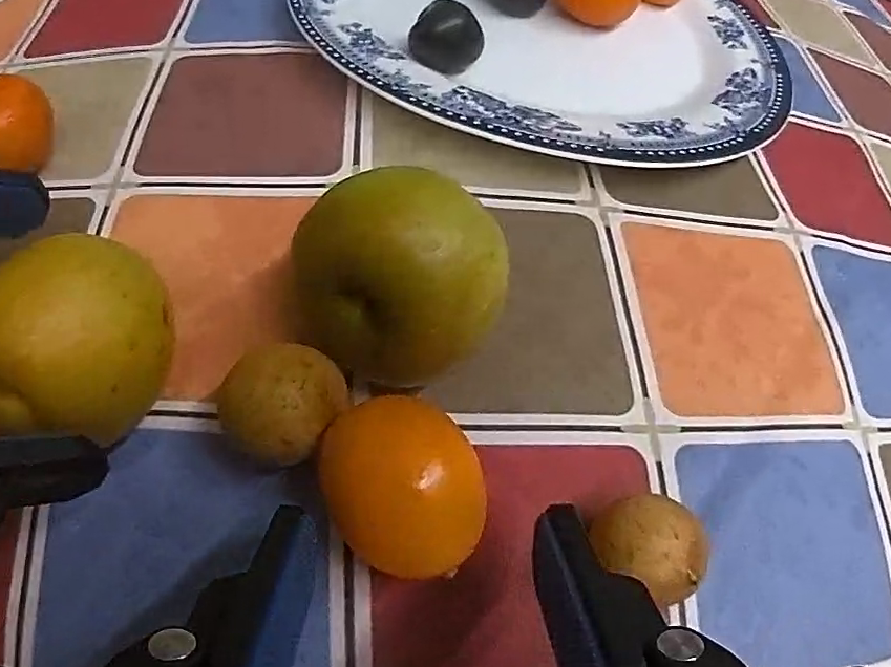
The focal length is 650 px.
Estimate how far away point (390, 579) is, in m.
0.133
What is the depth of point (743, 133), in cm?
20.3
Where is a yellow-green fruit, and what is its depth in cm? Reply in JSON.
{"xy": [67, 334], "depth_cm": 10.9}
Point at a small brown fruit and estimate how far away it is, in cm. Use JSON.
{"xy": [651, 537], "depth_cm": 12.1}
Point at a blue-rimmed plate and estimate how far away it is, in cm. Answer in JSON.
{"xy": [685, 83], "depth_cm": 23.1}
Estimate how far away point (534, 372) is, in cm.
16.2
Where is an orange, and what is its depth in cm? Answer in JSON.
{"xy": [400, 471], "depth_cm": 11.6}
